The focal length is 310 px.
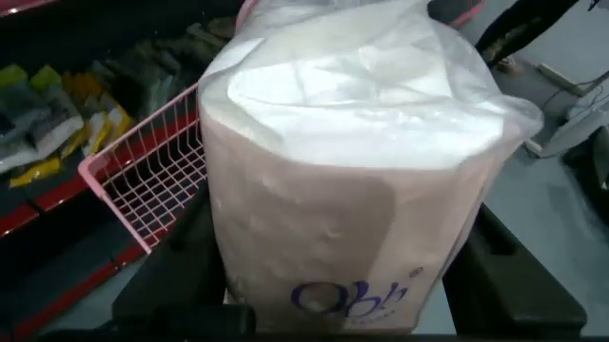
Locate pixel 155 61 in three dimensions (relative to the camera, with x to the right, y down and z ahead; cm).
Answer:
(-41.3, -31.1, 88.4)

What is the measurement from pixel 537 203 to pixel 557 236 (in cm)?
14.8

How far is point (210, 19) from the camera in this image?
3.392ft

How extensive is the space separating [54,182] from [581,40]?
2.936 m

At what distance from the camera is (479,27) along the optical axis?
2009mm

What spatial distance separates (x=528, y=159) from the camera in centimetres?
147.5

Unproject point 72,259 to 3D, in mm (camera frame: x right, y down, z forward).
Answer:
(-737, 286, 1010)

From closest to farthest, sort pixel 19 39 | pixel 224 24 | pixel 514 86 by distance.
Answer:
pixel 19 39 → pixel 224 24 → pixel 514 86

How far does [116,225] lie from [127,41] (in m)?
0.594

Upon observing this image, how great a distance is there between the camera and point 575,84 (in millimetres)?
1792

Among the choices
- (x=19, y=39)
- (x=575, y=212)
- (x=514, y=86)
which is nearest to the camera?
(x=19, y=39)

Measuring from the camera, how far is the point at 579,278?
124.0cm

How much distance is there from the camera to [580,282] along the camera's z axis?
48.60 inches

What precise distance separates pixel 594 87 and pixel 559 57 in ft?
1.050

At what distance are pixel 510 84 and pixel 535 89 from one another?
146mm

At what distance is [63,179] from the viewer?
0.753 metres

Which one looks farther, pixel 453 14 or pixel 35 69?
pixel 453 14

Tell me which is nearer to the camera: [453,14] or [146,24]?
[146,24]

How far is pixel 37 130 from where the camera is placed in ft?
2.355

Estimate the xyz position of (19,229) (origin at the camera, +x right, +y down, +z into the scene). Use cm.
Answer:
(-65.3, 13.4, 72.7)

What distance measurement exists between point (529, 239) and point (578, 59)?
4.819ft

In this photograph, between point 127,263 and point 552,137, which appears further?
point 552,137

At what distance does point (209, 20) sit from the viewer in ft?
3.385
